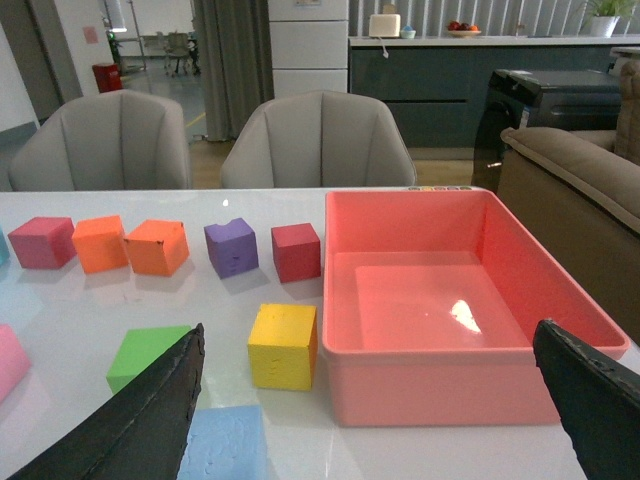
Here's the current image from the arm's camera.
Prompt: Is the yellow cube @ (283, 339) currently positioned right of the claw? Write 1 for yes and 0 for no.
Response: 0

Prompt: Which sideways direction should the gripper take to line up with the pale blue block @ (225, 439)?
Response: Left

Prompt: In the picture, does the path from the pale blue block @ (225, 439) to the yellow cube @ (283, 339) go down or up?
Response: Up

